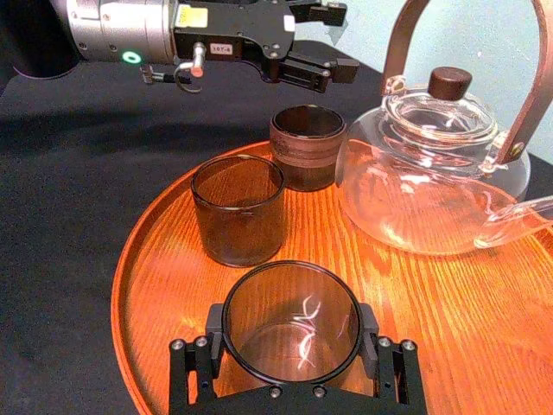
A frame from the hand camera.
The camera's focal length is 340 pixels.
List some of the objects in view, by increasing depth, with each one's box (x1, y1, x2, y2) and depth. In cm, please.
- round wooden tray: [111, 170, 553, 415]; 21.7 cm
- glass teapot: [336, 0, 553, 255]; 22.5 cm

